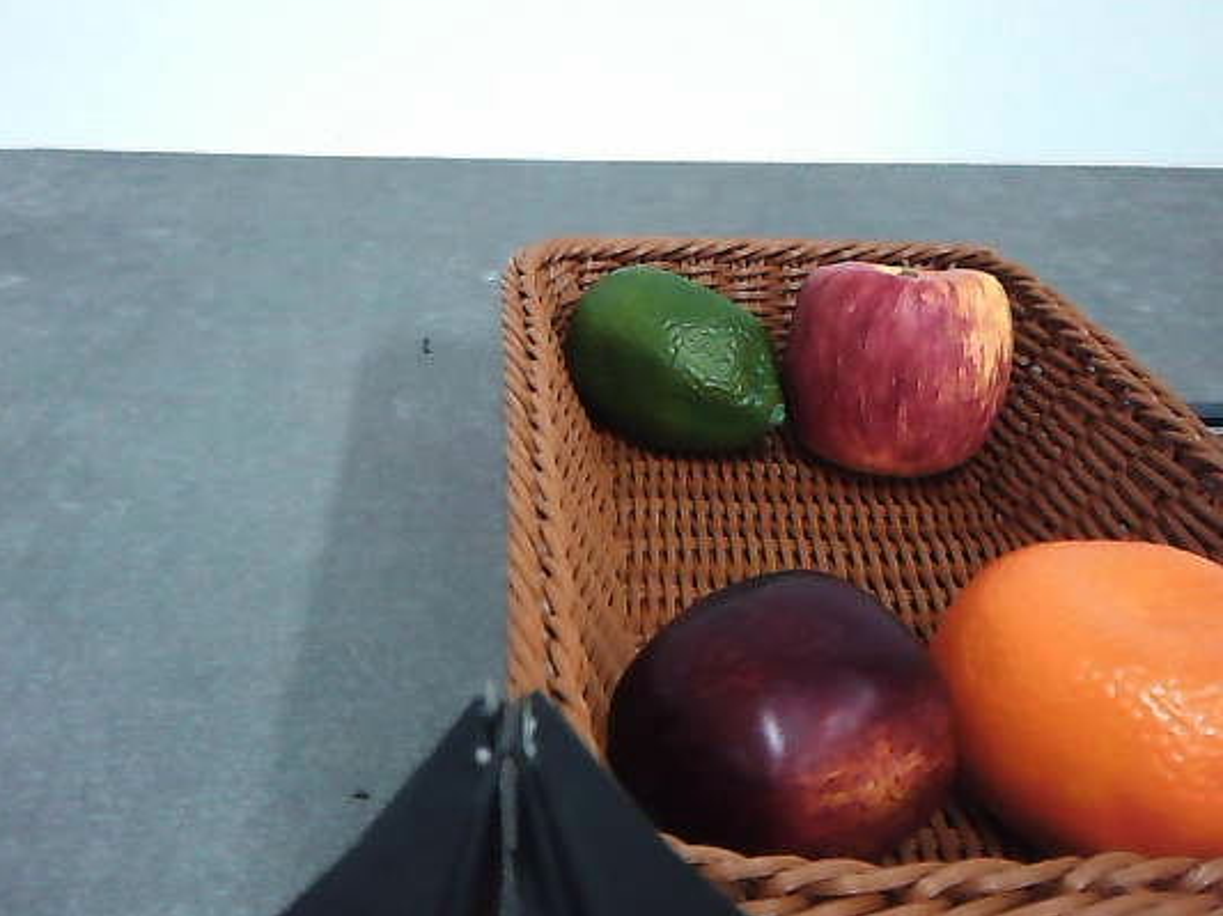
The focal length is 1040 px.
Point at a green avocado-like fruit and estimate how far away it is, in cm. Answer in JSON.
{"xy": [673, 361], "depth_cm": 34.6}
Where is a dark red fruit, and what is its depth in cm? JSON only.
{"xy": [788, 715], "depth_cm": 19.6}
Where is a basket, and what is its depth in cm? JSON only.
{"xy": [547, 524], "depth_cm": 24.5}
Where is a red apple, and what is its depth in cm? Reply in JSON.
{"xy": [900, 366], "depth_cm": 32.5}
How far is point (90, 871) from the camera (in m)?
0.238
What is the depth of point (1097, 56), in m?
0.685
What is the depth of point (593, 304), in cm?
36.7
